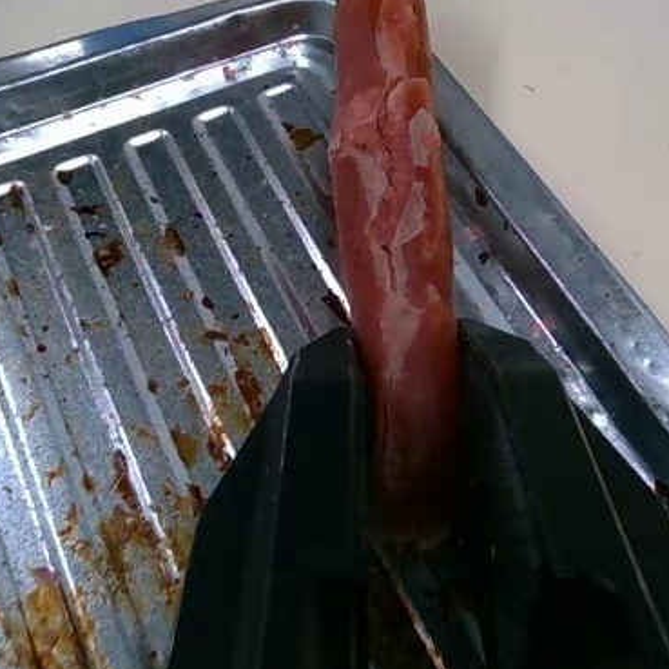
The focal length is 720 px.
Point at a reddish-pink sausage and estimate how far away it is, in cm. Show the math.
Location: (394, 162)
Opposite edges: (338, 237), (450, 226)
Size in the image = sqrt((450 - 338)^2 + (237 - 226)^2) = 113 px
True size: about 1.5 cm
Distance = focal length * true size / size in the image = 720 * 1.5 / 113 = 9.6 cm
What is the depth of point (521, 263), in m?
0.119
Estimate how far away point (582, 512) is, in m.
0.062
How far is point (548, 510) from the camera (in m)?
0.062
